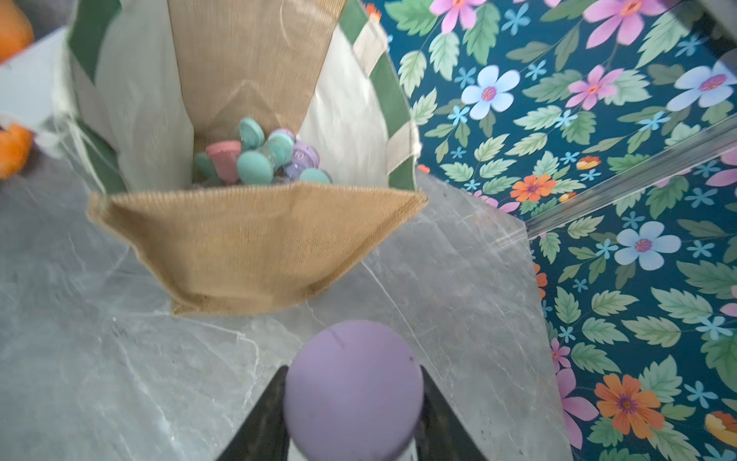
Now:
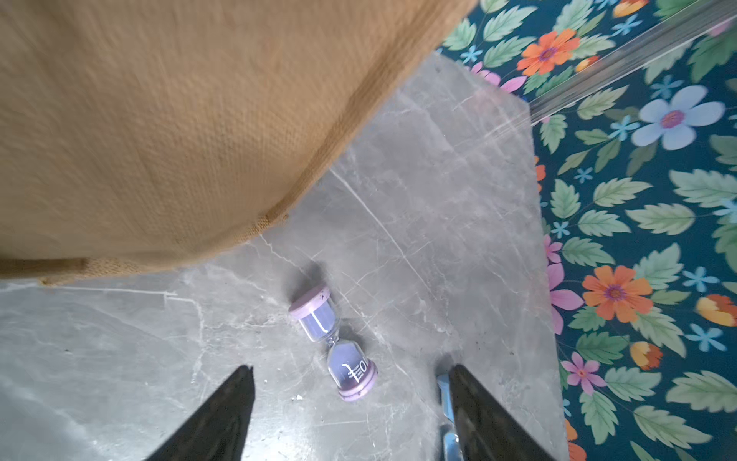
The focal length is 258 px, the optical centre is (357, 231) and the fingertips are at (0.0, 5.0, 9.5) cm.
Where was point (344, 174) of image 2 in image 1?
[370, 264]
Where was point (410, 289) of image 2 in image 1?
[418, 365]
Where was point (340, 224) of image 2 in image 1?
[363, 301]
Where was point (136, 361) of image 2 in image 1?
[210, 380]
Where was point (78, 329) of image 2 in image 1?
[182, 349]
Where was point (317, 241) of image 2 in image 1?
[345, 311]
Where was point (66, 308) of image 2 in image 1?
[180, 332]
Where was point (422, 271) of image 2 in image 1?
[429, 350]
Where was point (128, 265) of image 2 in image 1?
[225, 308]
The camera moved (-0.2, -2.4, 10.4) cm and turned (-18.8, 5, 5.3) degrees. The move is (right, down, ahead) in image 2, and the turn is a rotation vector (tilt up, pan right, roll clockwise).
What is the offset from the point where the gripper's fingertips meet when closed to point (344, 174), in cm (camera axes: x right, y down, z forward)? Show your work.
Match in image 1: (370, 264)
Lens distortion: small
With the camera's turn undone = (370, 264) rotated by (18.8, -5, -5.3) degrees = (346, 178)
Shift in y = 178 - 174 = 4 px, too small to triangulate
Estimated depth ~ 31.8 cm
Right of the camera ~ -1.6 cm
Down from the camera ~ -6.6 cm
From the fingertips = (right, down, depth) - fingertips = (-1.6, -6.6, 31.8) - (0.0, 5.0, 9.5) = (-1.6, -11.6, 22.3) cm
Between the fingers? no
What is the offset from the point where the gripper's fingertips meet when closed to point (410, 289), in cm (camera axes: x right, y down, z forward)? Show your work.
Match in image 1: (418, 365)
Lens distortion: small, but non-square pixels can throw off triangulation
Estimated depth ~ 33.2 cm
Right of the camera ~ 6.9 cm
Down from the camera ~ 7.0 cm
From the fingertips = (right, down, depth) - fingertips = (6.9, 7.0, 33.2) - (0.0, 5.0, 9.5) = (6.9, 2.0, 23.7) cm
Between the fingers? no
